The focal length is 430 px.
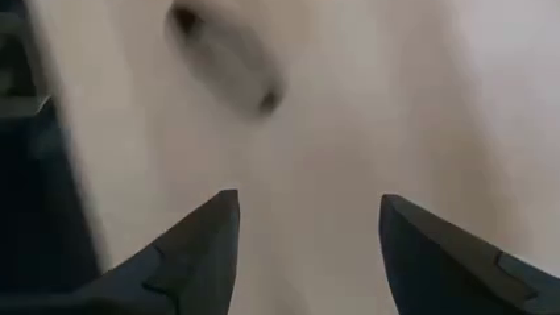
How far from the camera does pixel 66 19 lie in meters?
0.207

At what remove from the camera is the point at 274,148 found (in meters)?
0.185

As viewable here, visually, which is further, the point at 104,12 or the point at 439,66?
the point at 104,12

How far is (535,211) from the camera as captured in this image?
16.0 centimetres

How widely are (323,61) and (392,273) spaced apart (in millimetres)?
102

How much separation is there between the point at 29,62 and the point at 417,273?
7.89 inches

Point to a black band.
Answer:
(225, 53)

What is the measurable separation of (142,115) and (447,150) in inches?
5.34

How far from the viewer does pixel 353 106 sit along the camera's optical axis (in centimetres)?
17.4

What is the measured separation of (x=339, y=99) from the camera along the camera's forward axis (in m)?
0.175

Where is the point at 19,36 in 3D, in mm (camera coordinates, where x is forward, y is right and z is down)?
(200, -127, -59)

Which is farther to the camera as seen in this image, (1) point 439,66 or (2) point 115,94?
(2) point 115,94

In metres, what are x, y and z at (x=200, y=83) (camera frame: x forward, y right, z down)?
(0.191, -0.036, -0.034)

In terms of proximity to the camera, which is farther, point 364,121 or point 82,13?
point 82,13

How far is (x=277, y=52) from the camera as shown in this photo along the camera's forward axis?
18.0 cm

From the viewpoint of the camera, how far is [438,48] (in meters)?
0.163

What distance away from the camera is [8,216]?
0.226 meters

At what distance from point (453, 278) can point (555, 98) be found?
0.380 ft
